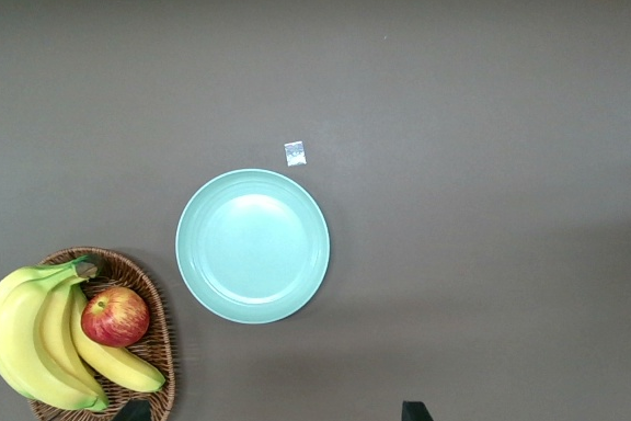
Along the gripper's pointing direction, the plate at (252,247) lies ahead of the fingertips by 0.399 m.
To aim the arm at the plate at (252,247), jog it 0.059 m left and 0.030 m up.
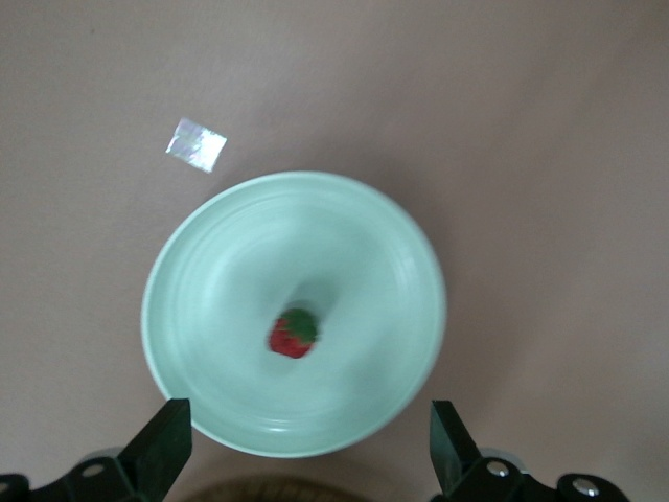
Along the gripper's pointing direction, the berry at (295,332) lies ahead of the fingertips by 0.099 m.
To aim the arm at the berry at (295,332), jog it 0.017 m left and 0.004 m up.
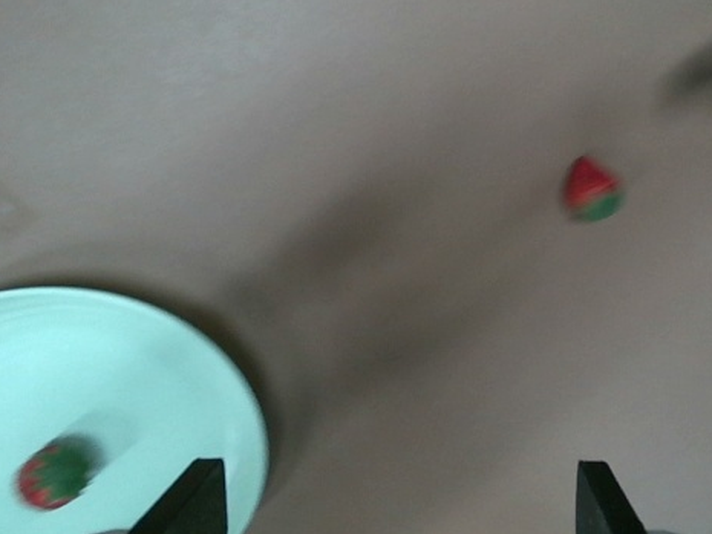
Along the gripper's pointing direction, the mint-green plate at (115,380) lies ahead of the fingertips by 0.150 m.
